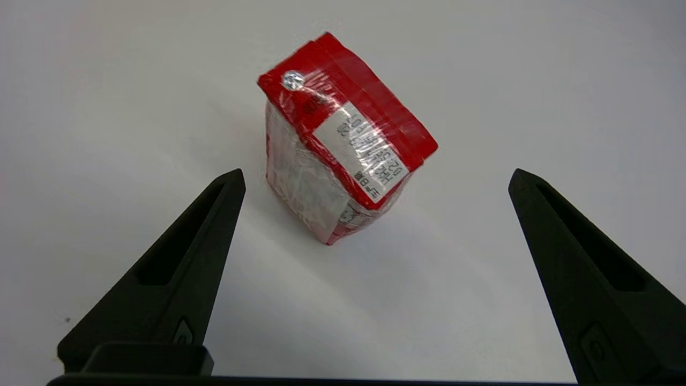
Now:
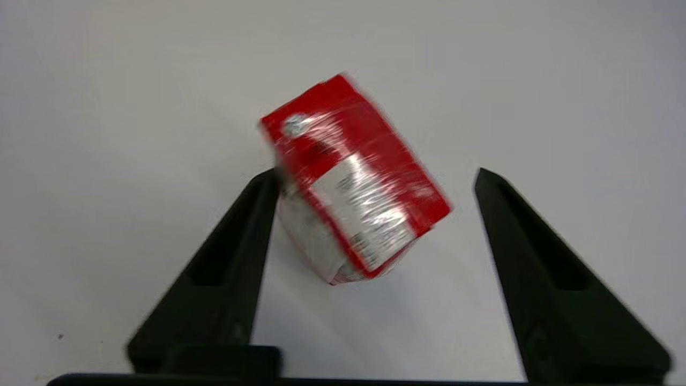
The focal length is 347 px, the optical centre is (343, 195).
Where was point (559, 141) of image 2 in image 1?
[523, 101]
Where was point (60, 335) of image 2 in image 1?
[67, 319]
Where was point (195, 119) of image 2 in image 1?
[181, 99]
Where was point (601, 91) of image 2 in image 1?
[556, 53]
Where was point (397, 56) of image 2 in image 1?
[370, 28]
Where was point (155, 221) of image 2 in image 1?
[152, 200]
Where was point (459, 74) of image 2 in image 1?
[428, 43]
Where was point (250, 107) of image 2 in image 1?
[234, 84]
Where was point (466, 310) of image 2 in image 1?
[454, 258]
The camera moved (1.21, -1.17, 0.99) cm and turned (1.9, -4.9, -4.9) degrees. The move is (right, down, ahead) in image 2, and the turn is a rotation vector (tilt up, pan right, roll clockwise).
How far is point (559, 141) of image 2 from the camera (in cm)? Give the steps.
In image 1: (523, 101)
Lens distortion: small
Without the rotation = (523, 101) rotated by (-1.9, 4.9, 4.9) degrees = (568, 126)
Shift in y = 126 - 141 = -15 px
Pixels from centre = 126 - 195 = -69 px
Depth = (focal length × move down - pixels from centre × move ahead) / shift = (347 × (-1.17) - (-69) × 0.99) / (-15) = (-405.99 - (-68.31)) / (-15) = -337.68 / (-15) = 22.5 cm
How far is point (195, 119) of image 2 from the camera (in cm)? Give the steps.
In image 1: (181, 99)
Lens distortion: small
Without the rotation = (181, 99) rotated by (-1.9, 4.9, 4.9) degrees = (225, 103)
Shift in x = 225 - 195 = 30 px
Pixels from centre = 225 - 343 = -118 px
Depth = (focal length × move right - pixels from centre × move ahead) / shift = (347 × 1.21 - (-118) × 0.99) / 30 = (419.87 - (-116.82)) / 30 = 536.69 / 30 = 17.9 cm
